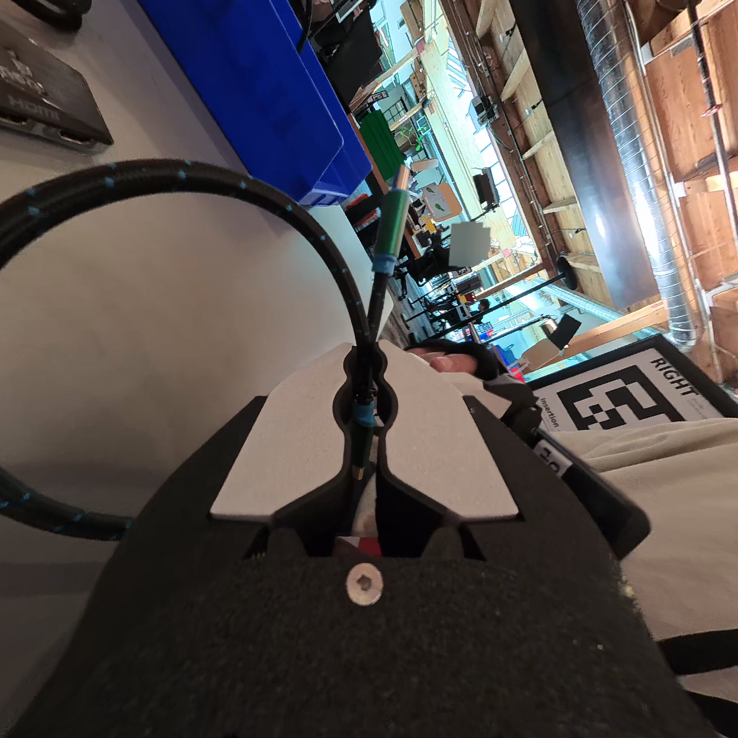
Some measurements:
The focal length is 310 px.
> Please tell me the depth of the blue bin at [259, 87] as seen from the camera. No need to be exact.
I'd say 283 mm.
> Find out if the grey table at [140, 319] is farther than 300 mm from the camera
No.
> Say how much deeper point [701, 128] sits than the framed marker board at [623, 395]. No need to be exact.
by 2298 mm
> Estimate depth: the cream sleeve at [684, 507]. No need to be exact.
The camera is 253 mm from the cream sleeve at [684, 507].
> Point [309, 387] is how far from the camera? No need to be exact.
Approximately 98 mm.
